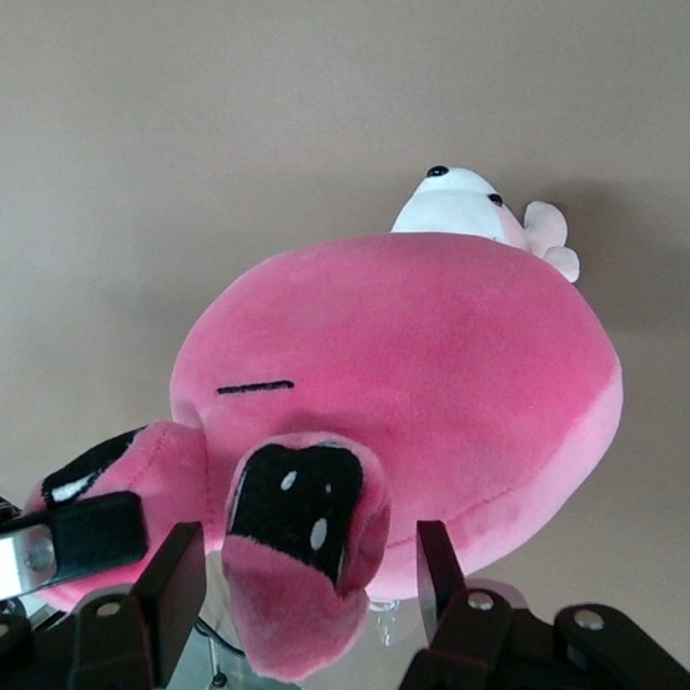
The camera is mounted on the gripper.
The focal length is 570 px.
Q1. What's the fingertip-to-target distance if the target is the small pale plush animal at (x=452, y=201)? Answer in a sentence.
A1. The Euclidean distance from the gripper fingertips to the small pale plush animal at (x=452, y=201) is 261 millimetres.

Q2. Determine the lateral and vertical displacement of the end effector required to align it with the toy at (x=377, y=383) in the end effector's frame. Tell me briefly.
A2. It's 21 millimetres right and 44 millimetres up.

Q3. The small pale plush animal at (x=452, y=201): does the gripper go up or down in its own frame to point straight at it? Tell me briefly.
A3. Move up.

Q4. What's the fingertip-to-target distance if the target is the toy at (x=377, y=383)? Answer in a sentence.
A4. The Euclidean distance from the gripper fingertips to the toy at (x=377, y=383) is 52 millimetres.

